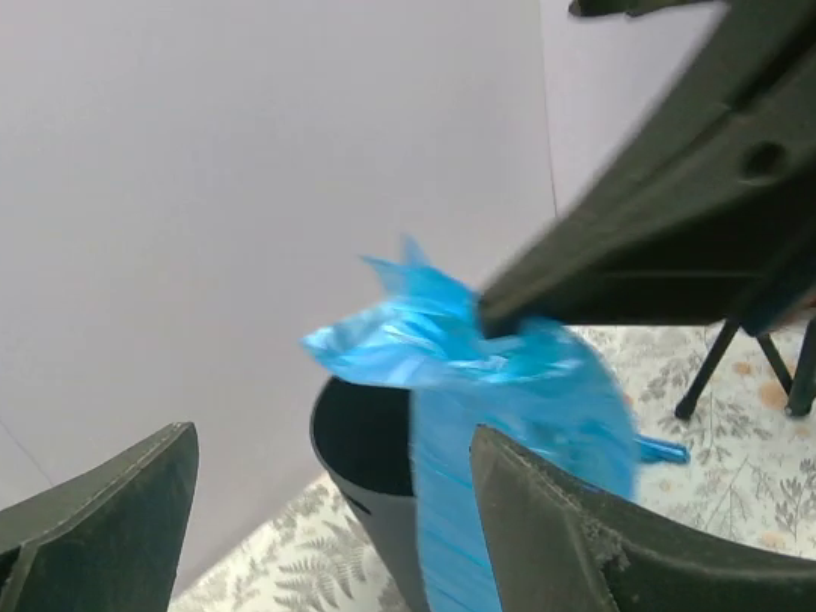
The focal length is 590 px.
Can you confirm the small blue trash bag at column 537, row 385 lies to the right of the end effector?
Yep

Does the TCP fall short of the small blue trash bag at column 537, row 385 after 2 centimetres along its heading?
Yep

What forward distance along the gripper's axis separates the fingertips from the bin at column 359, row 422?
8.9 inches

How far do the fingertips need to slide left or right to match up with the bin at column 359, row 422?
Right by 0.7 inches

